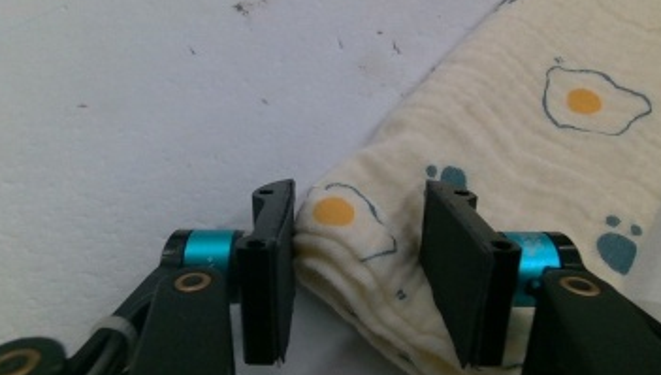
Input: Does the spot at pixel <336, 174> appear deeper in the image than the spot at pixel <34, 102>?
a) No
b) Yes
Output: a) No
Input: Does the spot at pixel <234, 19> appear deeper in the image than the spot at pixel <313, 357>?
a) No
b) Yes
Output: b) Yes
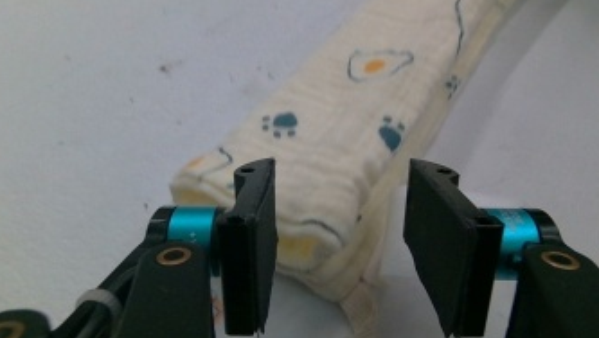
Input: Does the spot at pixel <455, 283> appear deeper in the image than the spot at pixel <117, 195>?
a) No
b) Yes
Output: a) No
Input: Does the spot at pixel <423, 263> appear deeper in the image than the spot at pixel <126, 324>?
a) Yes
b) No
Output: a) Yes
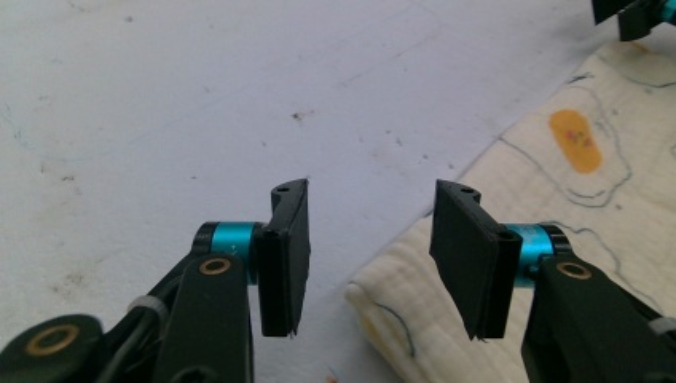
Input: Does the spot at pixel <479, 48> appear deeper in the image than the spot at pixel <400, 264>?
a) No
b) Yes
Output: b) Yes
Input: Does the spot at pixel <270, 256> appear deeper in the image than the spot at pixel <616, 122>?
a) Yes
b) No
Output: b) No
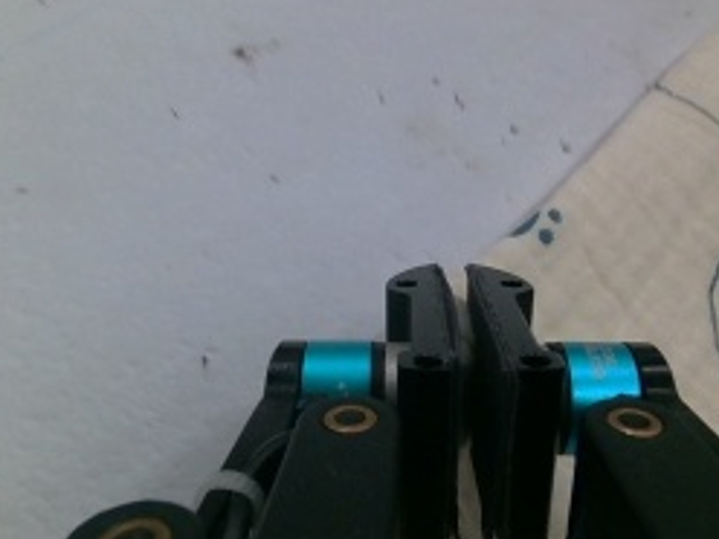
Input: Does the spot at pixel <642, 218> appear deeper in the image than the spot at pixel <624, 4>?
a) No
b) Yes
Output: a) No
Input: Does the spot at pixel <694, 291> appear deeper in the image than the spot at pixel <488, 102>?
a) No
b) Yes
Output: a) No
